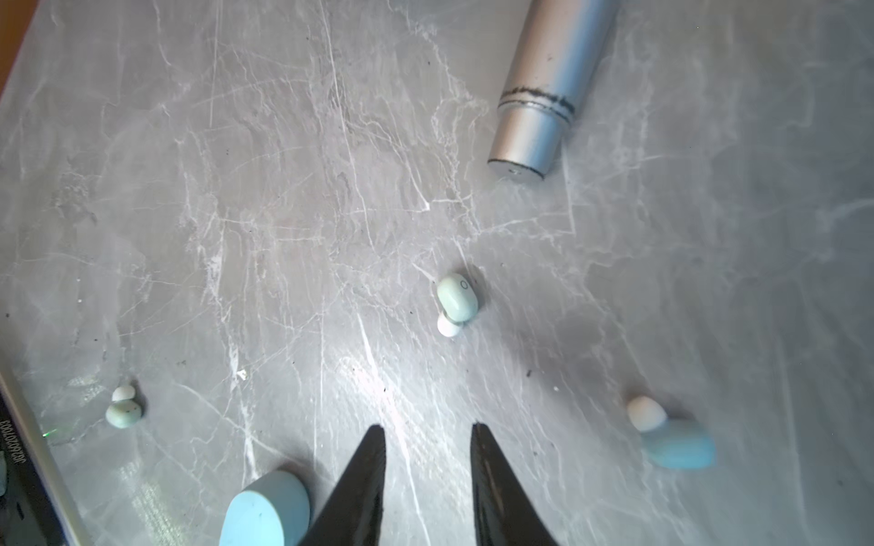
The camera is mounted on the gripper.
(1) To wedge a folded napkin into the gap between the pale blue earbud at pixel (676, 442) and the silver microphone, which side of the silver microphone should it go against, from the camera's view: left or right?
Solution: right
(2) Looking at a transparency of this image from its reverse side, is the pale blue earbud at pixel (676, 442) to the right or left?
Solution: left
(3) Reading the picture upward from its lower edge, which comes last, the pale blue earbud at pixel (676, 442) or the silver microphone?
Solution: the silver microphone
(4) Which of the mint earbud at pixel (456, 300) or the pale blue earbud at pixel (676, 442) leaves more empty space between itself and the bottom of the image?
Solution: the mint earbud
